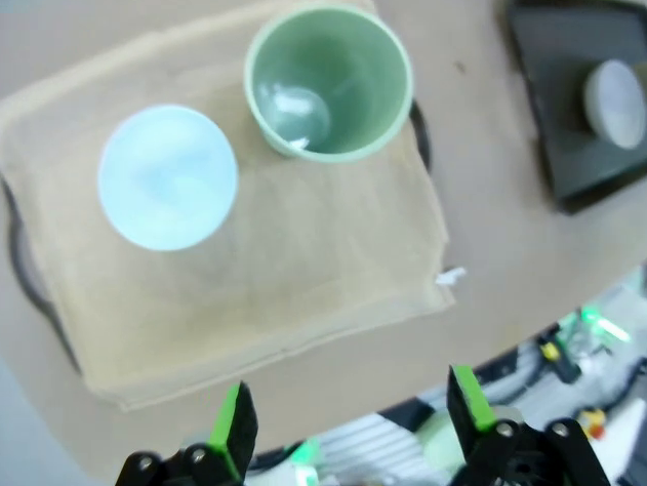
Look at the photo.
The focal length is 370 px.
How far from the camera would you say the surface at (416,438) is? Round it. About 26 inches.
How far into the scene is the surface at (194,99), counting from the camera? Round it. About 12 inches.
Would the surface at (282,180) be more than 8 inches from the camera in this shot? Answer yes or no. Yes.
